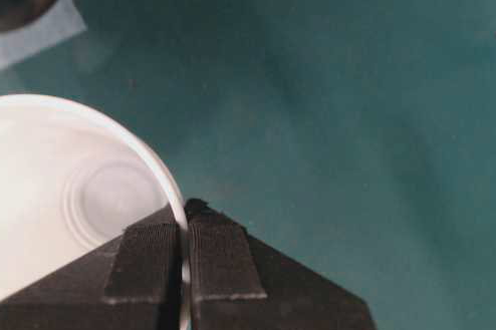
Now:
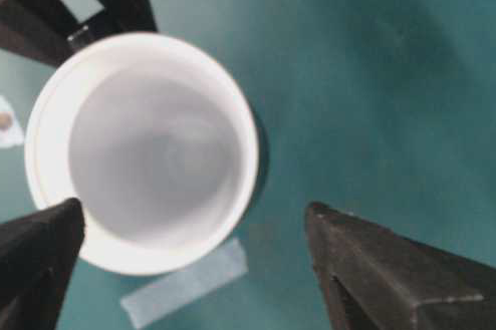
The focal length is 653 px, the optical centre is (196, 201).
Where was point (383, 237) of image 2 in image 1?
on the gripper
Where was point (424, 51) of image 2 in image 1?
[328, 10]
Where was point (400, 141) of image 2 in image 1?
[288, 116]
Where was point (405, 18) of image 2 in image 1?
out of view
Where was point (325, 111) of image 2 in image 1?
[206, 70]
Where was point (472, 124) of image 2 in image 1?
[371, 105]
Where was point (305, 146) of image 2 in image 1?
[178, 110]
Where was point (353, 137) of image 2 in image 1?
[236, 106]
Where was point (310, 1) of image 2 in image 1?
out of view
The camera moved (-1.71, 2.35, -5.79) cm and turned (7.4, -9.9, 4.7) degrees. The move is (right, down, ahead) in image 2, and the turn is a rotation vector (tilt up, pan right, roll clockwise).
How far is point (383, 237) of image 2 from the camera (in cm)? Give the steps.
In image 1: it moves with the camera, so can't triangulate
Depth ≈ 11.6 cm
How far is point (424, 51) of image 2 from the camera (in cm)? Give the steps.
In image 1: (328, 10)
Lens distortion: small
Without the rotation = (328, 10) rotated by (-7.4, 9.9, -4.7) degrees = (432, 77)
Shift in y = 77 - 51 = 26 px
Pixels from centre = 77 - 201 = -124 px
Depth = (focal length * move down - pixels from centre * move ahead) / shift = (653 * 2.35 - (-124) * (-5.79)) / 26 = (1534.55 - 717.96) / 26 = 816.59 / 26 = 31.4 cm
